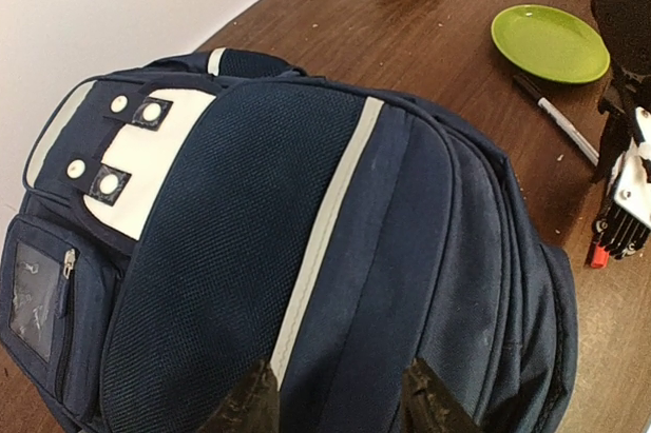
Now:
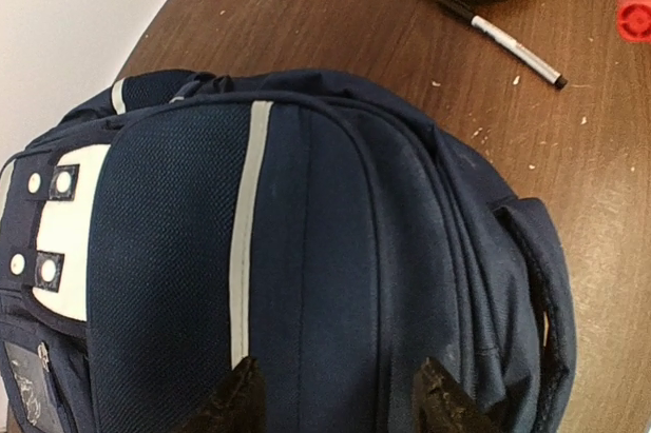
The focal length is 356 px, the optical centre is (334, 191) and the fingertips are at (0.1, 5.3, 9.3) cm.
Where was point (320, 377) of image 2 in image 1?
[372, 331]
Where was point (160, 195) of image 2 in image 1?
[259, 148]
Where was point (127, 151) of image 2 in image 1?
[236, 103]
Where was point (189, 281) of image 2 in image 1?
[266, 226]
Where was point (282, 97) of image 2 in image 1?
[393, 100]
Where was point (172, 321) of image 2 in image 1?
[238, 257]
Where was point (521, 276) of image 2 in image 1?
[551, 289]
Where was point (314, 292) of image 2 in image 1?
[387, 258]
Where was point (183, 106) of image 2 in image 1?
[301, 83]
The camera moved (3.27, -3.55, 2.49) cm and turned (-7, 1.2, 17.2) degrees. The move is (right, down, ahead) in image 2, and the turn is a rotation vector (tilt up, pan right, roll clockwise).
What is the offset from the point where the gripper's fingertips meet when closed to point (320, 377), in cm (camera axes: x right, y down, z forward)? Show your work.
Same point in image 1: (372, 331)
Lens distortion: too large to triangulate
Estimated depth ≈ 12.4 cm
Right of the camera ≈ -0.5 cm
Down from the camera ≈ 7.1 cm
Offset = (right, down, depth) - fingertips = (-0.5, 7.1, 12.4) - (0.1, 5.3, 9.3) = (-0.6, 1.8, 3.1) cm
Between the fingers? no
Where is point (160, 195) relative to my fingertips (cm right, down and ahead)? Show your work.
Same point in image 1: (259, 148)
Lens distortion: too large to triangulate
Estimated depth ≈ 16.0 cm
Right of the camera ≈ -8.5 cm
Down from the camera ≈ 0.2 cm
Offset = (right, down, depth) - fingertips = (-8.5, 0.2, 16.0) - (0.1, 5.3, 9.3) = (-8.6, -5.1, 6.7) cm
Between the fingers? no
